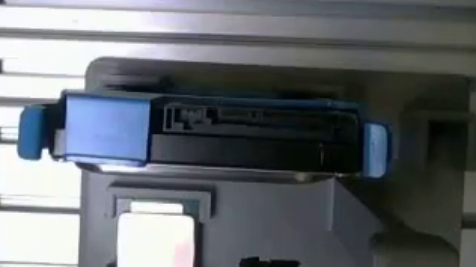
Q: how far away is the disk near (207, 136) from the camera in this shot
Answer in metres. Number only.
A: 0.186
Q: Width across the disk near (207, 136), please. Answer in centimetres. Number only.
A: 2.5
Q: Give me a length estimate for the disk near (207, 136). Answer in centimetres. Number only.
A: 11.0
